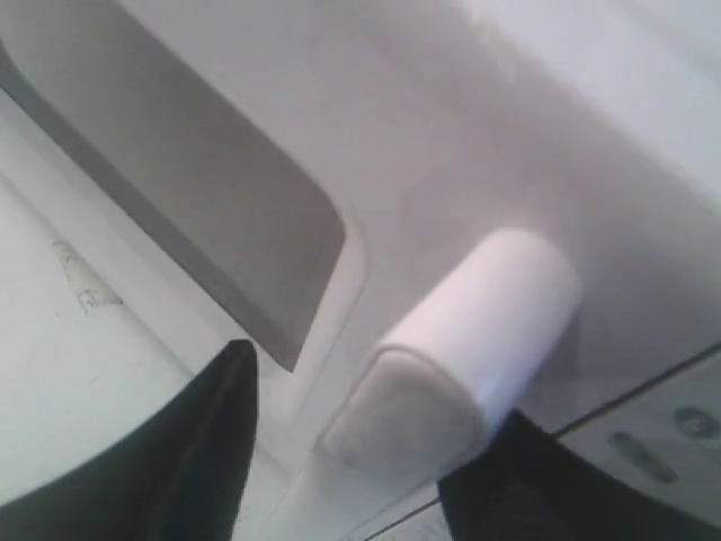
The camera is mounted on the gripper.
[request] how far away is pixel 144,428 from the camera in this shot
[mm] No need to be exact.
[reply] 84
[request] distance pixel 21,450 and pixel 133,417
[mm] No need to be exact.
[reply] 48
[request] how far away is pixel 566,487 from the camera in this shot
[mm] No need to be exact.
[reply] 72
